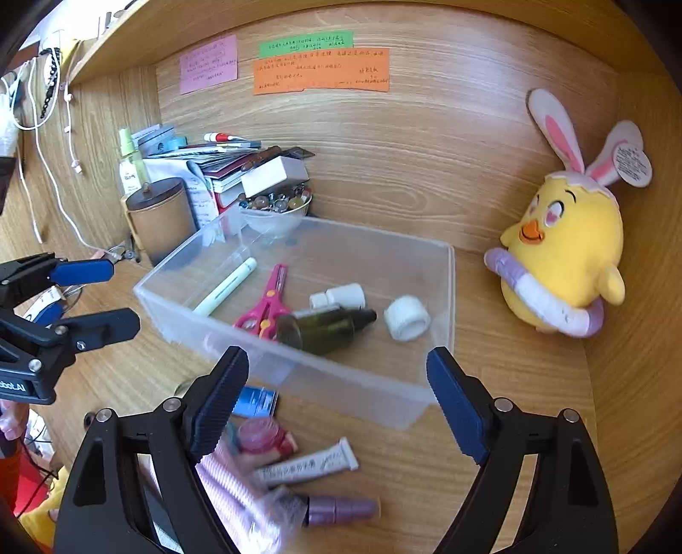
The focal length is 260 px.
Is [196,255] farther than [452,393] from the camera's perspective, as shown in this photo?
Yes

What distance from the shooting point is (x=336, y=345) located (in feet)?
0.73

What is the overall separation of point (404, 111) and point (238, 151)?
228 mm

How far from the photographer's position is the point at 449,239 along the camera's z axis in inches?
14.25

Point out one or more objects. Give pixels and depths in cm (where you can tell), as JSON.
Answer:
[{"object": "mauve lipstick-like tube", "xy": [341, 509]}, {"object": "wooden desk", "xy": [512, 384], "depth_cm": 19.5}, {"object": "small white bottle", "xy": [341, 296], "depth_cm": 24.9}, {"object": "dark green bottle", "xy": [324, 326], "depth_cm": 21.4}, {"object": "white roll", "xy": [407, 318], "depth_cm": 21.8}, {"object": "small pink jar", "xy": [264, 435], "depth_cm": 15.7}]

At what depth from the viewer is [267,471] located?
14.1 centimetres

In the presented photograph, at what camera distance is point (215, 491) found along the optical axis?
10.4cm

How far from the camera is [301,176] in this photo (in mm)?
356

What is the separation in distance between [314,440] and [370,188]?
0.33 meters

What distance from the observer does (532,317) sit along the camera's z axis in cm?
20.9

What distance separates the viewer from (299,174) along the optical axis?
0.35 metres

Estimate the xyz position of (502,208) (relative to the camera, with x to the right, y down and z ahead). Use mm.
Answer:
(230, -102, 300)

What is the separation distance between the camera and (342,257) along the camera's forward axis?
0.942 feet

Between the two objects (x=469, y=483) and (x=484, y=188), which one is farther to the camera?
(x=484, y=188)

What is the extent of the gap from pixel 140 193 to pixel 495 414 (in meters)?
0.42

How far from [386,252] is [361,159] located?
16.3 cm

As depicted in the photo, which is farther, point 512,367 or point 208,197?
point 208,197

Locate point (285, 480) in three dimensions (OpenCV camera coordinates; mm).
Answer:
(-34, 134, 138)
